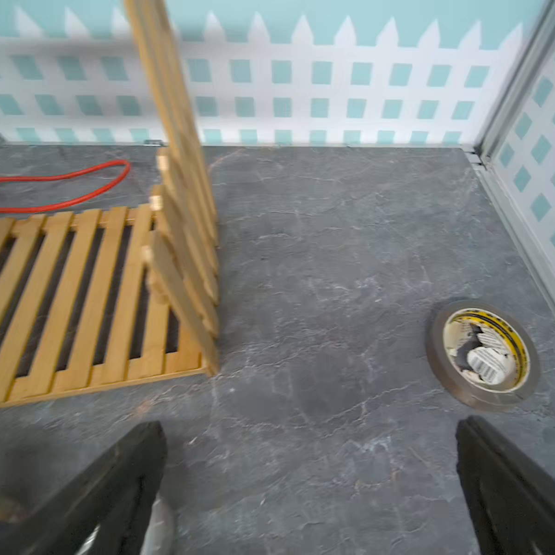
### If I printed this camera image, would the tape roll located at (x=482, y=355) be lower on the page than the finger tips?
No.

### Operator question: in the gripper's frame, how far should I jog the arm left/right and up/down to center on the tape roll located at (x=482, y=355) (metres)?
It's 0.166 metres right and 0.117 metres down in the gripper's frame.

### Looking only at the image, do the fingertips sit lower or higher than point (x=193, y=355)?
In the image, the fingertips appear lower than point (x=193, y=355).

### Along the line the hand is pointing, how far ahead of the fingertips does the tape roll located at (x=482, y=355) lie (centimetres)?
Something like 17.4 centimetres.

